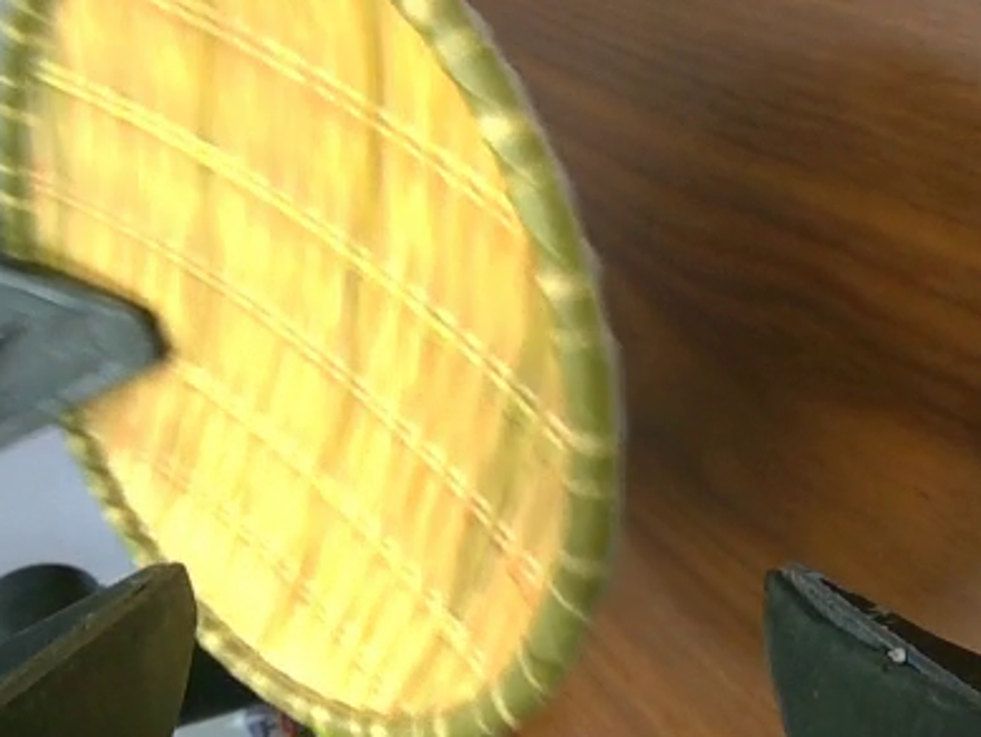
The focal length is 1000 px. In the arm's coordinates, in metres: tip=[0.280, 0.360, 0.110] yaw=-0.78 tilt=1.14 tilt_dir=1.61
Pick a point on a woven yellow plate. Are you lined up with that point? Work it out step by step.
Woven yellow plate: pixel (268, 132)
Where the gripper would land, going straight down: (539, 570)
Error right in the image ≈ -0.058 m
Error up in the image ≈ 0.070 m
Image right, in the arm's axes = (cos(yaw), sin(yaw)) = (cos(-0.78), sin(-0.78)) = (0.711, -0.703)
Image up, in the arm's axes = (-sin(yaw), cos(yaw)) = (0.703, 0.711)
Move = error right * image right + error up * image up = -0.058 * (0.711, -0.703) + 0.070 * (0.703, 0.711) = (0.008, 0.091) m
Target = tip + move = (0.280, 0.360) + (0.008, 0.091) = (0.288, 0.451) m
Length of the move = sqrt(0.008^2 + 0.091^2) = 0.091 m
Lined up (within 0.02 m)? 0.091 >= 0.02, so no
